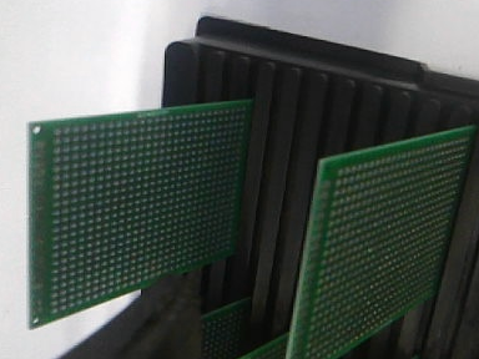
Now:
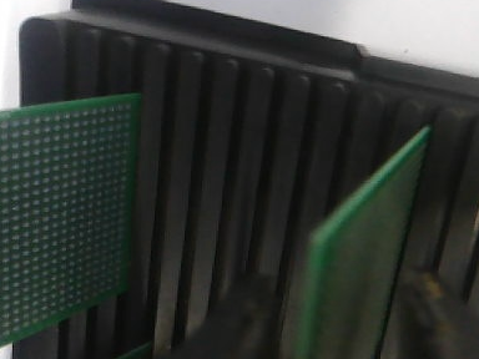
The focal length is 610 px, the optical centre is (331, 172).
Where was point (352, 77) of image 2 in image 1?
[415, 88]
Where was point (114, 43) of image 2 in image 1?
[235, 61]
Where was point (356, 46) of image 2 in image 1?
[419, 64]
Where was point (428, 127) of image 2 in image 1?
[474, 126]
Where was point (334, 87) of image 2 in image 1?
[402, 95]
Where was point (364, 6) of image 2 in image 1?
[427, 32]
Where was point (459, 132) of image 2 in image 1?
out of view
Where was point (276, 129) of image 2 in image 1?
[355, 127]
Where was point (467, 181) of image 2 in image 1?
out of view
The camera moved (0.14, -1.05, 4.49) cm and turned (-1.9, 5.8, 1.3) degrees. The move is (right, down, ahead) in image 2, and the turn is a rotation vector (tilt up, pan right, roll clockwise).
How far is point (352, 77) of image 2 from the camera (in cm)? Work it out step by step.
In image 1: (415, 88)
Lens distortion: small
Corrected for the turn = (415, 88) rotated by (1.9, -5.8, -1.3) degrees = (351, 67)
Disparity in y = 67 − 77 = -10 px
Pixels from centre = 67 − 172 = -105 px
Depth = (focal length × move down − pixels from centre × move ahead) ÷ disparity = (610 × (-1.05) − (-105) × 4.49) ÷ (-10) = (-640.5 − (-471.45)) ÷ (-10) = -169.05 ÷ (-10) = 16.9 cm
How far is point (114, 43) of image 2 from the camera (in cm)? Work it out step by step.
In image 1: (235, 61)
Lens distortion: small
Corrected for the turn = (235, 61) rotated by (1.9, -5.8, -1.3) degrees = (167, 40)
Disparity in x = 167 − 114 = 53 px
Pixels from centre = 167 − 331 = -164 px
Depth = (focal length × move right − pixels from centre × move ahead) ÷ disparity = (610 × 0.14 − (-164) × 4.49) ÷ 53 = (85.4 − (-736.36)) ÷ 53 = 821.76 ÷ 53 = 15.5 cm
